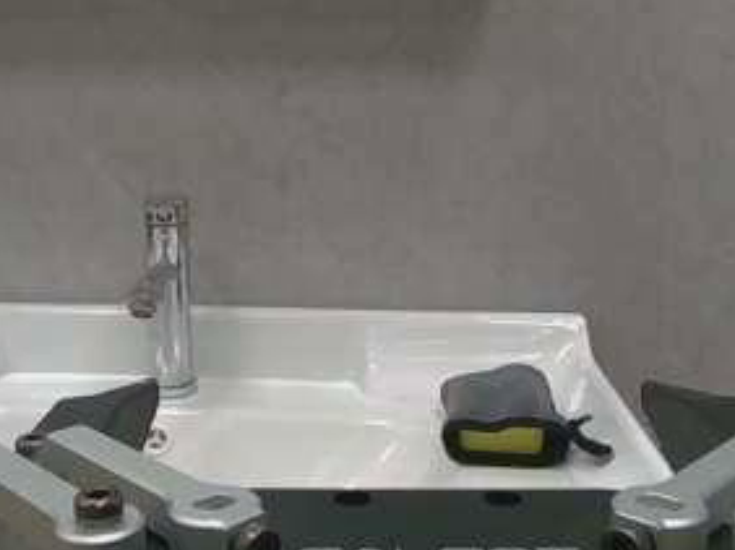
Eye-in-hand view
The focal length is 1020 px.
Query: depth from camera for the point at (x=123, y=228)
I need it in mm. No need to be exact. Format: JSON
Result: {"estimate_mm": 1021}
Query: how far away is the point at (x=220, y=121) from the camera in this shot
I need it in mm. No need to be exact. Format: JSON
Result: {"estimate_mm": 1000}
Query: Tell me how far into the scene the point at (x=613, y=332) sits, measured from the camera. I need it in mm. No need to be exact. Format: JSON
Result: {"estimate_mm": 1034}
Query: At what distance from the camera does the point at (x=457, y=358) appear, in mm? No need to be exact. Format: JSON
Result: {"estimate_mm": 993}
